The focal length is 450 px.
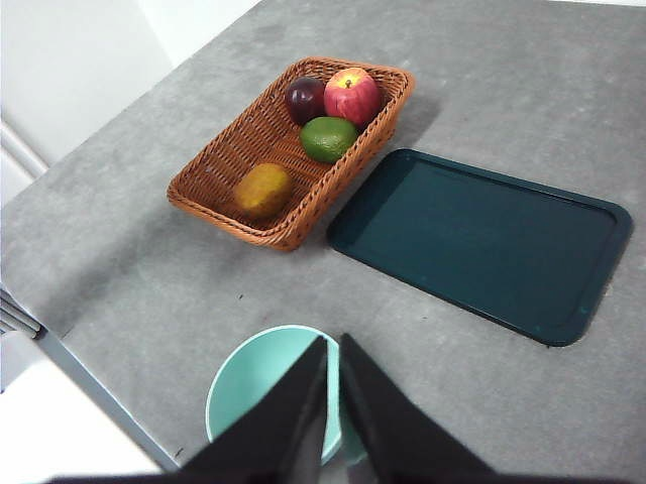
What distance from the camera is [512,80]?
58.9 centimetres

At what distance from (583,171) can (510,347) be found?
21.5cm

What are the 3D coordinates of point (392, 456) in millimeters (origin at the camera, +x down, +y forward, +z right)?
(33, 70, 9)

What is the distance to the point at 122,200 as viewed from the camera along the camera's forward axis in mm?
647

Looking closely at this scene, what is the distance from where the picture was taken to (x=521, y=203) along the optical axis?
46.5 cm

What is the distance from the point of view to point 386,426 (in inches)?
3.06

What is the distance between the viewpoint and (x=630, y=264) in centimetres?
40.1

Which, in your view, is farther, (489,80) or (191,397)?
(489,80)

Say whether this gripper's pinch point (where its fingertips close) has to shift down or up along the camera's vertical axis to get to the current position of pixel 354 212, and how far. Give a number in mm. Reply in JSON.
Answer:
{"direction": "up", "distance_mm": 62}

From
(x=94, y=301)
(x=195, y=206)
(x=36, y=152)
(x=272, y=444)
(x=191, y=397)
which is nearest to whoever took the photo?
(x=272, y=444)

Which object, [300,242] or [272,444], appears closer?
[272,444]

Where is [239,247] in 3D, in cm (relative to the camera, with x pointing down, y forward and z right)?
(0.8, 53.4, -10.7)

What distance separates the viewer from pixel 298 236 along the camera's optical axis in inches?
19.44

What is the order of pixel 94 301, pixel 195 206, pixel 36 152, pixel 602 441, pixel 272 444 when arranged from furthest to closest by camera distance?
pixel 36 152, pixel 94 301, pixel 195 206, pixel 602 441, pixel 272 444

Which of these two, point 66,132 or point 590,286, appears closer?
point 590,286

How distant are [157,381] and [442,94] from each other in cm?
48.8

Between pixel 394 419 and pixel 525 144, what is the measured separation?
50.4 centimetres

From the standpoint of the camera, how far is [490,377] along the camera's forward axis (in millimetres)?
373

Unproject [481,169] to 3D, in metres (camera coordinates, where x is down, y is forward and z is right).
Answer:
(-0.078, 0.504, 0.167)

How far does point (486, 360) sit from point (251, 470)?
353mm

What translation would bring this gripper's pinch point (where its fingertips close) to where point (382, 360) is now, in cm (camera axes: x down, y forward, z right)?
(7.7, 28.3, 4.4)

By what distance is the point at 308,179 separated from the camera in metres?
0.56

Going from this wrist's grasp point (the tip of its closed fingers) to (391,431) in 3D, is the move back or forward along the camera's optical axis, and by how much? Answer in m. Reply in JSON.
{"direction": "back", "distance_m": 0.047}

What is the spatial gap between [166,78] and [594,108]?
0.70 m

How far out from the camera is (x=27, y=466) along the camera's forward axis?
1.409ft

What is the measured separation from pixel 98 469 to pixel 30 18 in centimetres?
118.1

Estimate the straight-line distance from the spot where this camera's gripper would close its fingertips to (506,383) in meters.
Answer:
0.29
